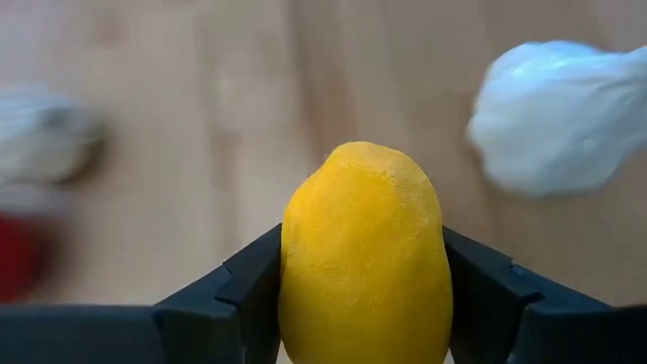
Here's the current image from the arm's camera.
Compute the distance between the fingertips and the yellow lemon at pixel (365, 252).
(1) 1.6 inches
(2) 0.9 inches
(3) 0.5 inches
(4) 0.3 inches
1
